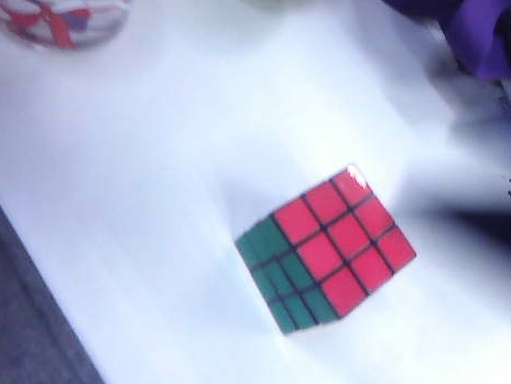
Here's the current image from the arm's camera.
Operator: Looking at the cube, how wide is it?
1: 5.5cm 2: 2.9cm
Robot: 1
Operator: The cube: how long?
1: 7.7cm 2: 14.2cm
Robot: 1
Operator: I want to know how far the cube is from the camera.
1: 58.6cm 2: 36.3cm 3: 22.5cm 4: 14.0cm
Robot: 3
